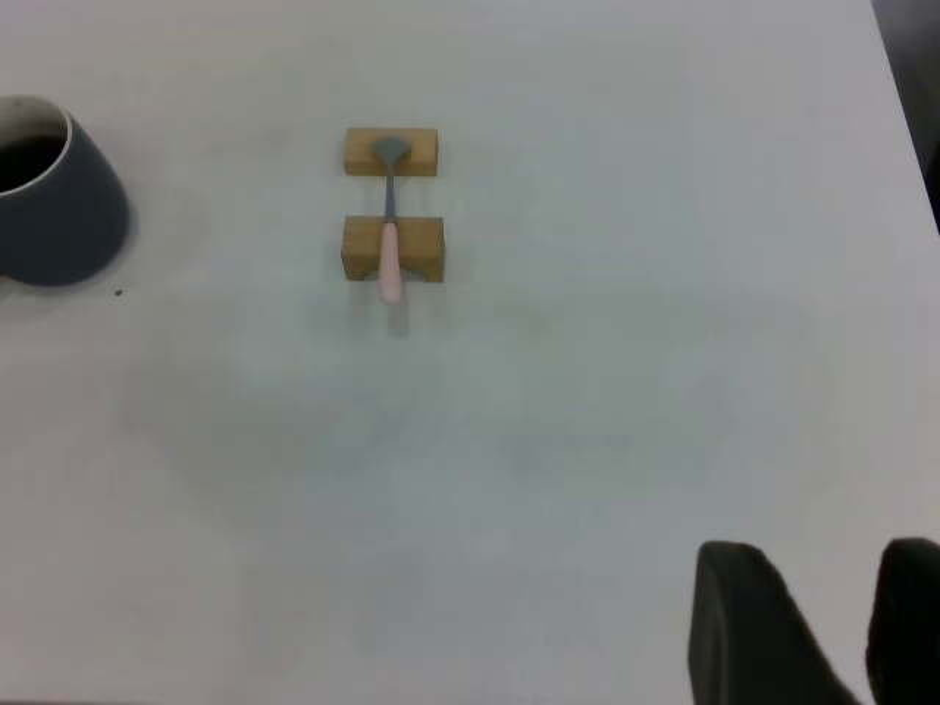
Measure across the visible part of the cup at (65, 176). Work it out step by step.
Actual size ~ 10.3 cm
Opposite edges: (65, 110), (65, 285)
Apparent size = 285 - 110 = 175 px
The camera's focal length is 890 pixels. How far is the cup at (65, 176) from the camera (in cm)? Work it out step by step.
Depth = focal length * actual size / apparent size = 890 * 10.3 / 175 = 52.4 cm
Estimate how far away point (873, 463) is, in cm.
49.7
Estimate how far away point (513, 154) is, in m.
0.60
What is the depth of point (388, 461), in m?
0.49
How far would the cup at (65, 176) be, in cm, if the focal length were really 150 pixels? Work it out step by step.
Depth = focal length * actual size / apparent size = 150 * 10.3 / 175 = 8.8 cm
